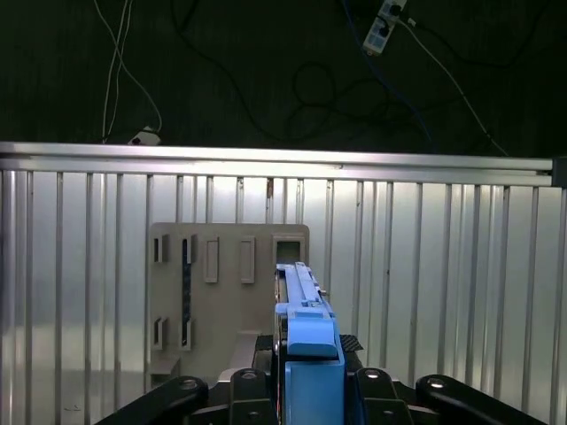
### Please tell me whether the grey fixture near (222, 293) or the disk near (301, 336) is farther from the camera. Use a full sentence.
In this photo, of the grey fixture near (222, 293) and the disk near (301, 336), the more distant one is the grey fixture.

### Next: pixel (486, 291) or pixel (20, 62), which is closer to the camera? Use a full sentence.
Between pixel (486, 291) and pixel (20, 62), the lens is nearest to pixel (486, 291).

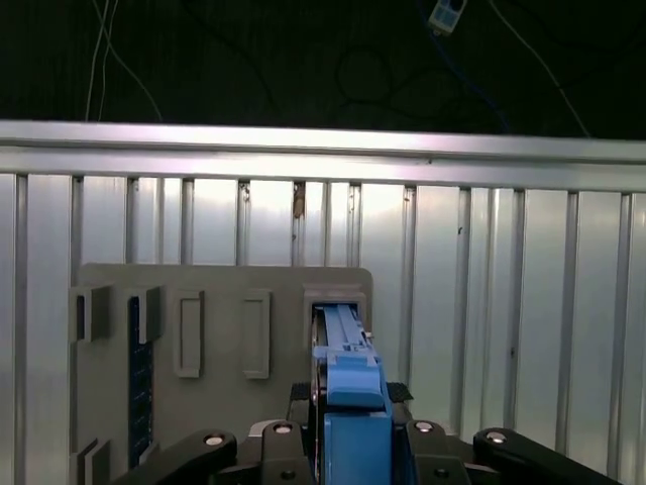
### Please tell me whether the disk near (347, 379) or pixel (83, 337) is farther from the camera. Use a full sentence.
In this photo, of the disk near (347, 379) and pixel (83, 337), the more distant one is pixel (83, 337).

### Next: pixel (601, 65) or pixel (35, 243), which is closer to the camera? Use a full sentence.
Between pixel (601, 65) and pixel (35, 243), the lens is nearest to pixel (35, 243).

